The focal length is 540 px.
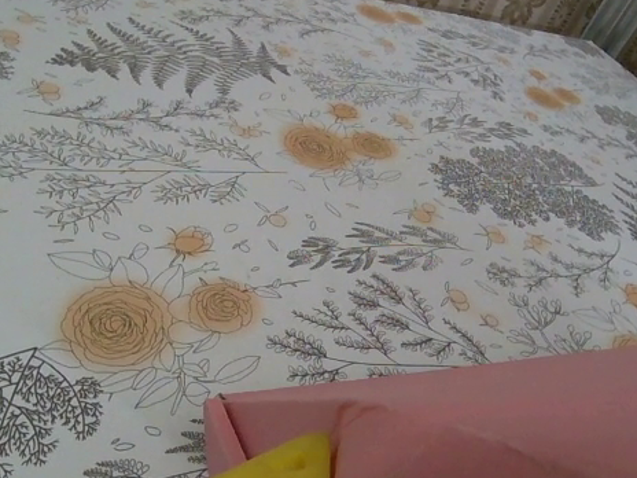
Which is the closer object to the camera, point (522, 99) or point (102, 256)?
point (102, 256)

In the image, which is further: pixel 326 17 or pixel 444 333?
pixel 326 17

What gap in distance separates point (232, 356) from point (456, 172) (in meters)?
0.217

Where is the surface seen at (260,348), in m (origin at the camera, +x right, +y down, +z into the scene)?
(-0.023, 0.044, 0.214)

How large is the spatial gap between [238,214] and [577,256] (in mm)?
211

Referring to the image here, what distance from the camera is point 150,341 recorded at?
20.2 centimetres

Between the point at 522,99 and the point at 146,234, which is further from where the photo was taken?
the point at 522,99

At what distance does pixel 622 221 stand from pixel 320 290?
25.4 cm

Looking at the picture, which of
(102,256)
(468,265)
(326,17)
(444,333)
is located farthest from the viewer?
(326,17)

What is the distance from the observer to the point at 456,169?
0.363m

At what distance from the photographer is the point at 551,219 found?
352 mm

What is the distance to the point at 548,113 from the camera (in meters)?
0.481

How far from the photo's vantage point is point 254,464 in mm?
78

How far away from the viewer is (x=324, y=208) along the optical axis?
292mm

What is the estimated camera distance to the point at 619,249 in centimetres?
34.9

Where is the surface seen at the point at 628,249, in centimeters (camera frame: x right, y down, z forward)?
(20.6, 0.7, 35.2)

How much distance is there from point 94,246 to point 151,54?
17.9 cm

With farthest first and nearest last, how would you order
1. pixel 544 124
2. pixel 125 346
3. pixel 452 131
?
pixel 544 124 > pixel 452 131 > pixel 125 346

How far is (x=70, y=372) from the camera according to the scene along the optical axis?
0.606 ft

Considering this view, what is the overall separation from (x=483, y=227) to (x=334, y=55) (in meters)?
0.200

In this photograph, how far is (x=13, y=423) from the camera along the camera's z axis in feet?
0.548

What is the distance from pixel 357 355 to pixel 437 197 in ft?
0.463

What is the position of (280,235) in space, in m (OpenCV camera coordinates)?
(-0.019, -0.001, 0.266)
